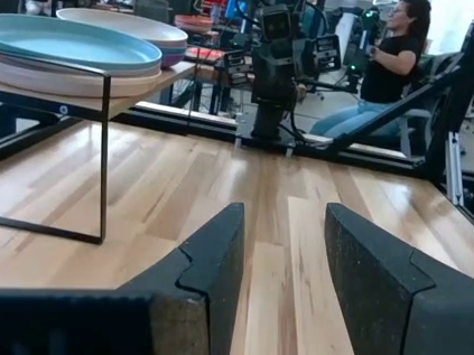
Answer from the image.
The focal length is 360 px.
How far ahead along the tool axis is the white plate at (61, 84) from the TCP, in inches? 8.9 in.
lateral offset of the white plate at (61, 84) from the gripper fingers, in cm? 18.4 cm to the left.
